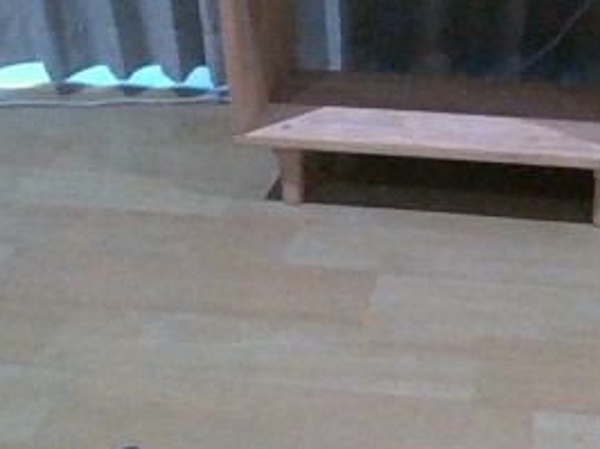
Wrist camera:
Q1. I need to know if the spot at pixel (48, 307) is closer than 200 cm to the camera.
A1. yes

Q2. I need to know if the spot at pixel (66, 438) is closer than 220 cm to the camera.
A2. yes

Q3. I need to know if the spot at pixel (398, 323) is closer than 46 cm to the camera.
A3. no

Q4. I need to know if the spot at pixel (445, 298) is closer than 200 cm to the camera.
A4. yes

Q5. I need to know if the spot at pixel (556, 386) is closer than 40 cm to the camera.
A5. no

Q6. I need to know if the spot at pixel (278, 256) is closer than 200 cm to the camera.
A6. yes

